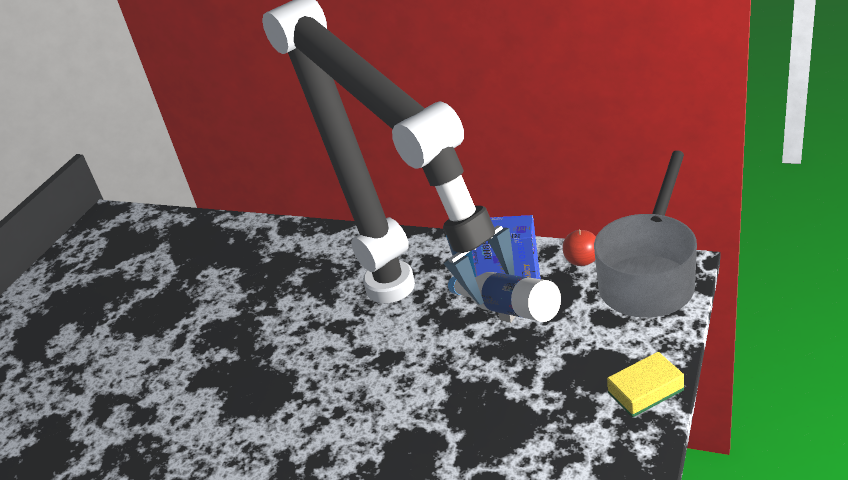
Going by depth from the camera, is the bottle near (514, 295) the nearer one relative to the pot near (648, 255)? Return a boolean.
true
How far apart are the sponge near (645, 384) and the pot near (648, 255) in real space, point to point? Tell me briefly.
I get 0.35 meters.
What's the as-the-crow-flies distance from the bottle near (514, 295) to pixel (17, 25)? Tell me briefly.
I get 2.53 meters.
pixel (343, 25) or the sponge near (645, 384) nearer to camera
Tell me briefly.
The sponge near (645, 384) is closest.
what is distance between pixel (45, 91) and pixel (628, 395)
Tell me briefly.
Just about 2.68 meters.
What's the straight distance from pixel (343, 25) over to pixel (371, 293)? Tell me briefly.
Just about 0.67 meters.
the depth at pixel (640, 278)? Tell me briefly.
1.50 meters, roughly.
